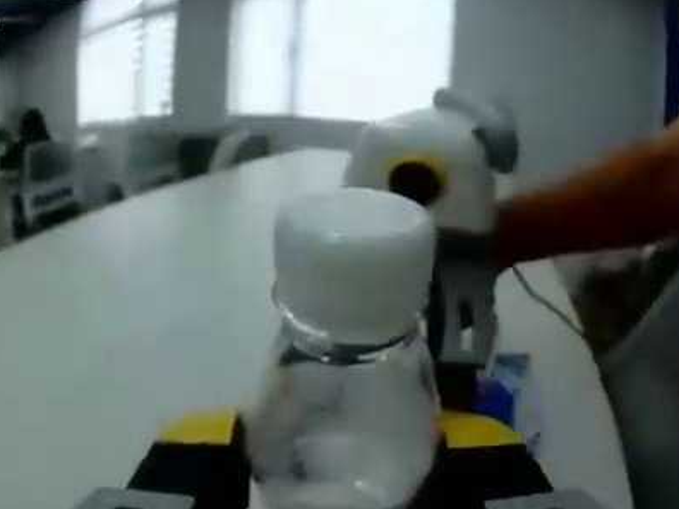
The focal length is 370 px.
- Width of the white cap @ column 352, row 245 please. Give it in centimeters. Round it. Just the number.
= 3
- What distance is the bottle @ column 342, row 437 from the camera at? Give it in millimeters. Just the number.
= 75
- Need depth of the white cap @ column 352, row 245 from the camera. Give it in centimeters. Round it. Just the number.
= 6
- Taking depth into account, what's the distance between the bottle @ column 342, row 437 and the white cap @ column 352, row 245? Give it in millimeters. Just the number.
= 44
